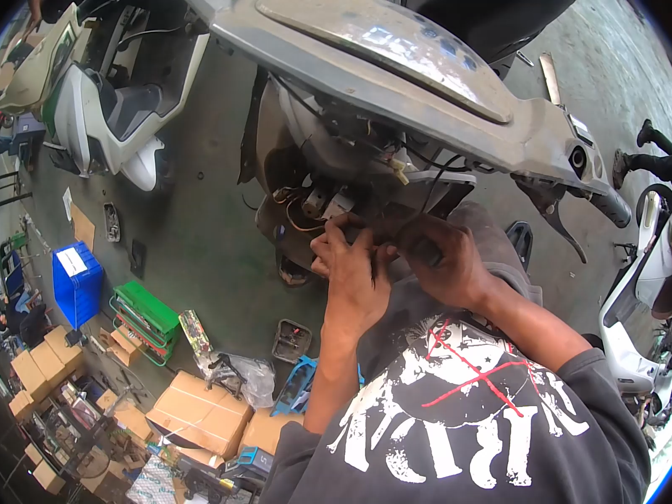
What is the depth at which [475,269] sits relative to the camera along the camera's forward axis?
25.4 centimetres

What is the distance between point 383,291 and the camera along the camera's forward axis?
0.946 ft

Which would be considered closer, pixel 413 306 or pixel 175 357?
pixel 413 306

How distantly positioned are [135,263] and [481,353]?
1961 millimetres

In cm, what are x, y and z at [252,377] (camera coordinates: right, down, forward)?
(-48.8, 73.0, 133.9)

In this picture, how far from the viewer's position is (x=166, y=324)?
129.5 centimetres

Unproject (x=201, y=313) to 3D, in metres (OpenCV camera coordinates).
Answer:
(-0.816, 0.371, 1.403)

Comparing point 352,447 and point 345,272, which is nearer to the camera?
point 352,447

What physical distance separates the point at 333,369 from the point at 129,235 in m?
1.805

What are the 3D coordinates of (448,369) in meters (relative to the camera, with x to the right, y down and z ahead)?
(0.115, 0.118, 0.228)

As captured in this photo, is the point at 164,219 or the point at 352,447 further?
the point at 164,219

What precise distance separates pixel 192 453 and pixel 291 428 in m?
1.598

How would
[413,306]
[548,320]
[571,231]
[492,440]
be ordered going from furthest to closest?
[571,231], [413,306], [548,320], [492,440]

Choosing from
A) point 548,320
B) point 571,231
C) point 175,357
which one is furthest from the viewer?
point 175,357

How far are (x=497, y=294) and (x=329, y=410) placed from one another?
265 mm

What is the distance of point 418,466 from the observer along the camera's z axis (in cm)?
14.7

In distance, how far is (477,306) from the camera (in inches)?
10.33

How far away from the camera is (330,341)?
0.301 meters

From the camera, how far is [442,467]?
136 millimetres

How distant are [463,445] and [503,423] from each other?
0.038 meters

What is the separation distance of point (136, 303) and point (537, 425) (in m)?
1.875

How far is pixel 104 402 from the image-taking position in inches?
63.16

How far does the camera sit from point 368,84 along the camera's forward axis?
10.9cm
